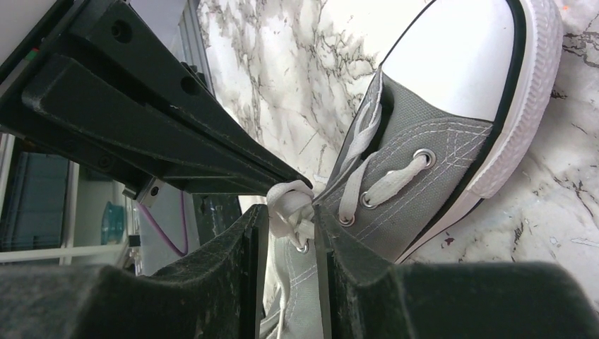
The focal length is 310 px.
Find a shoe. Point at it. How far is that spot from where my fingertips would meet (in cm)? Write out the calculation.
Where the fingertips would meet: pixel (289, 210), depth ≈ 14.9 cm
Shoe: pixel (456, 99), depth ≈ 12.5 cm
Forward = object depth − fingertip depth = 12.5 − 14.9 = -2.4 cm
Right of the fingertips ≈ 6.9 cm
Down from the fingertips ≈ -4.9 cm
Distance = √(forward² + right² + down²) = √((-2.4)² + 6.9² + (-4.9)²) = 8.8 cm
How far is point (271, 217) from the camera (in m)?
0.157
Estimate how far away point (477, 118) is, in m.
0.123
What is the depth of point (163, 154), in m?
0.133
